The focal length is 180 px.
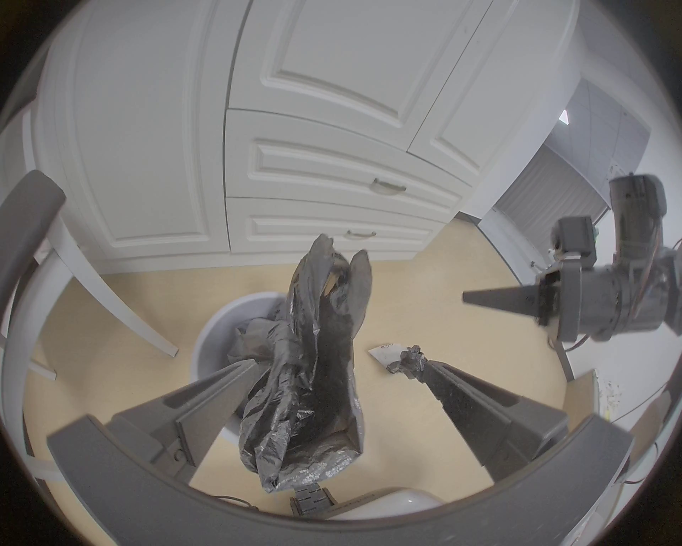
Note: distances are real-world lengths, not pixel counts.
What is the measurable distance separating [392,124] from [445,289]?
82.2 centimetres

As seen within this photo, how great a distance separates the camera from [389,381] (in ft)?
1.637

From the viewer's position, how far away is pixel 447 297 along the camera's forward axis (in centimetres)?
84.7

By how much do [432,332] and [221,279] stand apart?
78.6 centimetres

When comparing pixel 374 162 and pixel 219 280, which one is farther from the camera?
pixel 219 280

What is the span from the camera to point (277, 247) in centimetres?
53.9

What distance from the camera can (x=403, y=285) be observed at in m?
0.778

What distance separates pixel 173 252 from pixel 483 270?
1824mm

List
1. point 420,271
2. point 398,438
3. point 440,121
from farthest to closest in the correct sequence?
1. point 420,271
2. point 398,438
3. point 440,121

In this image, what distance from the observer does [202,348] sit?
20.3cm

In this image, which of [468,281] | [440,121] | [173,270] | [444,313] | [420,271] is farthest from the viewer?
[468,281]

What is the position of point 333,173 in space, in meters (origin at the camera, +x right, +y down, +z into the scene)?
(-0.016, -0.232, 0.393)

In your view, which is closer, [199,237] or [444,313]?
[199,237]

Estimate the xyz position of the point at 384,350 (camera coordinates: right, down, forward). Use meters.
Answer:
(0.129, 0.225, 0.514)

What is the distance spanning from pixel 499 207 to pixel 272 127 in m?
5.755

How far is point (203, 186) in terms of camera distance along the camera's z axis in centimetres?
30.7

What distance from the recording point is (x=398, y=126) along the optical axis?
0.331 meters

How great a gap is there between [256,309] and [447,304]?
0.845 metres

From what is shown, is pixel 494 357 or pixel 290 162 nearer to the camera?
pixel 290 162

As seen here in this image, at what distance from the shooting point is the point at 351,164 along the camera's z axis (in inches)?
15.10

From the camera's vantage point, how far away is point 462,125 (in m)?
0.346

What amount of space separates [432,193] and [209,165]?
61.4cm

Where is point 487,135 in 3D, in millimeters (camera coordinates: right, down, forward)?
(446, -420, 377)
